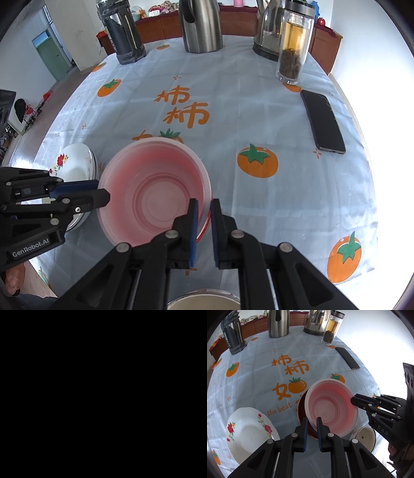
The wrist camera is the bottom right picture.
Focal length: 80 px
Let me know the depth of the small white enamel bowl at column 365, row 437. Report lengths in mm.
About 211 millimeters.

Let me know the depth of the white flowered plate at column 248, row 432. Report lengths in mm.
About 149 millimeters.

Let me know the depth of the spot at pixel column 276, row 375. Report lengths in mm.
About 239 millimeters.

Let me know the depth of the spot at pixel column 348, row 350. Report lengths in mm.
About 398 millimeters.

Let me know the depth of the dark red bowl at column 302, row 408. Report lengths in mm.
About 163 millimeters.

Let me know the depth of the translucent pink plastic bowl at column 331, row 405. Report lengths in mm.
About 194 millimeters.

